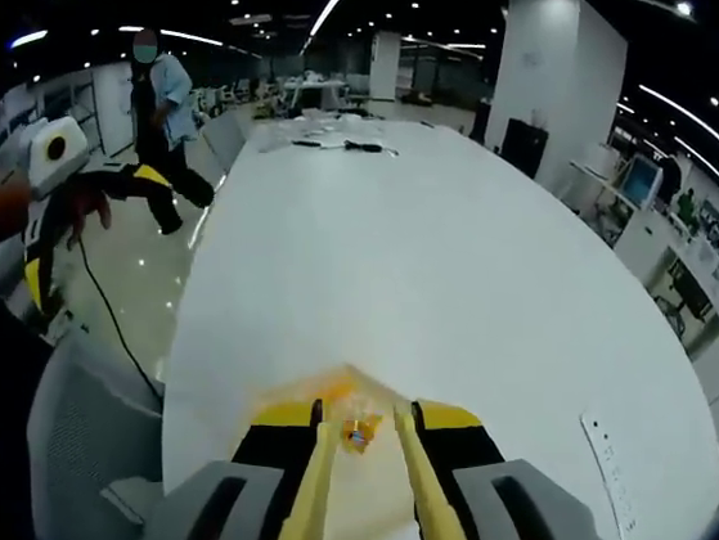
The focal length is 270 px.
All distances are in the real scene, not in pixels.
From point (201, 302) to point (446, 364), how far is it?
1.296 feet

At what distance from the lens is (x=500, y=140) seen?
2441mm

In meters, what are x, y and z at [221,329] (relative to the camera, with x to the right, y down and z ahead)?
(-0.207, 0.087, 0.364)

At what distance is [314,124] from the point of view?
3.986ft

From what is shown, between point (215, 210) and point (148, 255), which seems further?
point (148, 255)

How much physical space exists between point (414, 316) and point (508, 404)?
0.194m

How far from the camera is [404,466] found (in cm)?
23.7

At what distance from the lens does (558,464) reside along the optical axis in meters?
0.216

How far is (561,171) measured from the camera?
198.1 cm

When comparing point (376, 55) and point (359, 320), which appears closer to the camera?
point (359, 320)

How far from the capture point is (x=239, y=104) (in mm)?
5020

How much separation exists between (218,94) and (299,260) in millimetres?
6682

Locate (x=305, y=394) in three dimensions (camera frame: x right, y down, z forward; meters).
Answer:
(-0.063, 0.142, 0.287)

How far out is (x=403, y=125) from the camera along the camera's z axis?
140.7 centimetres

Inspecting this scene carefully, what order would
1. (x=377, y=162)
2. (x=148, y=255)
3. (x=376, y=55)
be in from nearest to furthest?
(x=377, y=162) → (x=148, y=255) → (x=376, y=55)

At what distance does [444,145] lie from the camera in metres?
1.148

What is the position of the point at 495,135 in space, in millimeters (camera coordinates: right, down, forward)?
(1496, -1520, 2490)

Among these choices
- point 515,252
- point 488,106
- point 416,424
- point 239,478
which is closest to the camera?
point 239,478

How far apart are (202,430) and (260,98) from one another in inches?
259.70

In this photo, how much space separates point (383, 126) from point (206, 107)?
18.889 ft

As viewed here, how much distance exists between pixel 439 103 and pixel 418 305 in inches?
249.07

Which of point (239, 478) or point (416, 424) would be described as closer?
point (239, 478)

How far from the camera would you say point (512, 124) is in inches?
77.84
